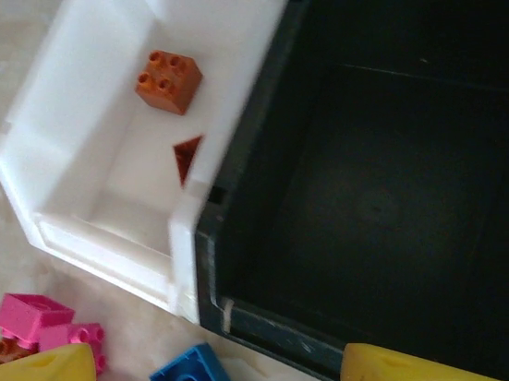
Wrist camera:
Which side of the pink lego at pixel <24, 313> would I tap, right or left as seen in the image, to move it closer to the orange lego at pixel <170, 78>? left
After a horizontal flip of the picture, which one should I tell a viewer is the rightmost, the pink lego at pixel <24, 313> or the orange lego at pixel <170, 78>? the pink lego
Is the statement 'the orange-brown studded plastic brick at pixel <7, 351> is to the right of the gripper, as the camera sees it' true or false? false
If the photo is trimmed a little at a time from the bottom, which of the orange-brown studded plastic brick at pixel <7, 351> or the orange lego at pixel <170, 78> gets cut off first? the orange-brown studded plastic brick
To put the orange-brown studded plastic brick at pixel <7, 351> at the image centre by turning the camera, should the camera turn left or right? left
